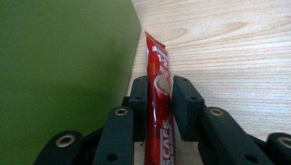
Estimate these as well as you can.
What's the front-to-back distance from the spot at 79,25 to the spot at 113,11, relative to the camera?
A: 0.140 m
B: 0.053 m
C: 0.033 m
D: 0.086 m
C
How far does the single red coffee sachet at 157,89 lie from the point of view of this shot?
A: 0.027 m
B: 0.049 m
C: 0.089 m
C
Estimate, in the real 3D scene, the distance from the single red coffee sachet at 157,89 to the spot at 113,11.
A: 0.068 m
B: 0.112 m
A
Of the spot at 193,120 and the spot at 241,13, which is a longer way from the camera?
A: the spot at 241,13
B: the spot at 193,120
A
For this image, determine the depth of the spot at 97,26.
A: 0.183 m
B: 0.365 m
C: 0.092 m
C
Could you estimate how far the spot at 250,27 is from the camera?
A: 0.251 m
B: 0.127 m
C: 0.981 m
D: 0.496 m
B
